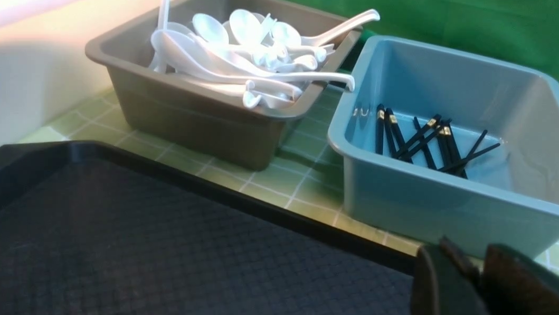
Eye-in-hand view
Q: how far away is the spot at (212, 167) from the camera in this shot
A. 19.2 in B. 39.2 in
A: A.
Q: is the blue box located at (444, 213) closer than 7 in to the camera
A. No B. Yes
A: A.
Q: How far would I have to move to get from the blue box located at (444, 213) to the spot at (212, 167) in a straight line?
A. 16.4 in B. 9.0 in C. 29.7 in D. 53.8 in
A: B.
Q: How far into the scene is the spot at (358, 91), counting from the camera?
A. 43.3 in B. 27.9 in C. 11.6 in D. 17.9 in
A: D.
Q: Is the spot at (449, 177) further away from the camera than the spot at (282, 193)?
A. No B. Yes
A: A.
